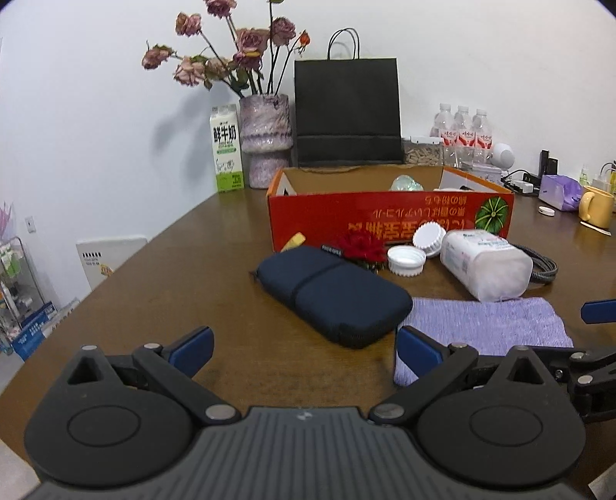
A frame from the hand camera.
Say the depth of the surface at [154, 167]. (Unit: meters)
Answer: about 0.822 meters
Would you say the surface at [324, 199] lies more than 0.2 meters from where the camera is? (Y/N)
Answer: Y
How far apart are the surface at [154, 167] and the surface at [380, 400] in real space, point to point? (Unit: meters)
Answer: about 0.943 meters
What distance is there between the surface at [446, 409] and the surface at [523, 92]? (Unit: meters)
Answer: about 1.040 meters
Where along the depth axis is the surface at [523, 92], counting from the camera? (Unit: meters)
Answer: about 0.610 meters
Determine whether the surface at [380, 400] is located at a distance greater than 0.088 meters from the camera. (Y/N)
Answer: Y
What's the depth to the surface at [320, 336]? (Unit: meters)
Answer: about 0.210 meters
